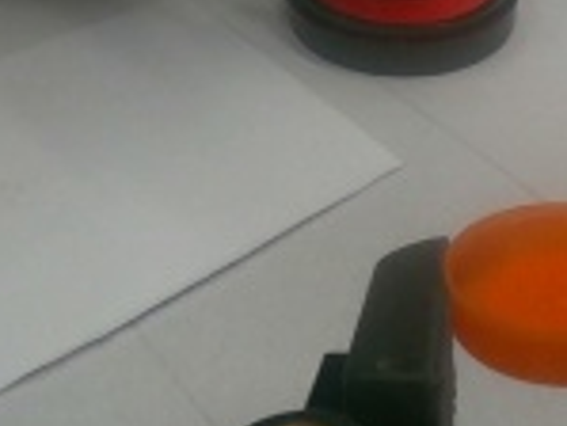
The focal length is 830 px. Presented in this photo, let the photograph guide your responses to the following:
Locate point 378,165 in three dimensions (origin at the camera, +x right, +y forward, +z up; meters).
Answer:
(0.024, 0.205, 0.012)

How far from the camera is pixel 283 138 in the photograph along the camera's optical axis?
0.217 meters

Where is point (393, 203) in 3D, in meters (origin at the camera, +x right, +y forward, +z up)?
(0.026, 0.195, 0.002)

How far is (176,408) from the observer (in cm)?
16.2

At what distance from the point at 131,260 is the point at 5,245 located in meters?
0.028

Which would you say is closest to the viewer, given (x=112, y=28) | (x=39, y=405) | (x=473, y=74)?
(x=39, y=405)

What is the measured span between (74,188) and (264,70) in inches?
2.41

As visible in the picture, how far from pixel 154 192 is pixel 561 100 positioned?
4.24 inches

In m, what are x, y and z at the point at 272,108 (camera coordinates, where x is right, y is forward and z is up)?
(-0.002, 0.226, 0.027)

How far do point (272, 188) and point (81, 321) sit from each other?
52mm

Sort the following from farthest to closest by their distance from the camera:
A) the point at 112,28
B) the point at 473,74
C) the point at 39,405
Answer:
the point at 112,28
the point at 473,74
the point at 39,405

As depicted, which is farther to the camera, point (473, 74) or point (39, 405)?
point (473, 74)

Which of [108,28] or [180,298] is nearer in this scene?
[180,298]

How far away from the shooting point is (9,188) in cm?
21.3

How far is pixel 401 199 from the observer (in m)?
0.197

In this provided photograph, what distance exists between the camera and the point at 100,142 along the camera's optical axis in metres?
0.222

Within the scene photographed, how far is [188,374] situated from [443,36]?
0.115 metres

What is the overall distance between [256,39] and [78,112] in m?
0.054

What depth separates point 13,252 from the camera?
19.7cm

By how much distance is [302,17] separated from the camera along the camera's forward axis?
0.787ft

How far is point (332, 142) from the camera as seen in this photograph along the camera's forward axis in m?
0.213

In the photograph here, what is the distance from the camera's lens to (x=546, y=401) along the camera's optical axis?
15.2cm

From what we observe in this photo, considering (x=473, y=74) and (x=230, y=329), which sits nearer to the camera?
(x=230, y=329)
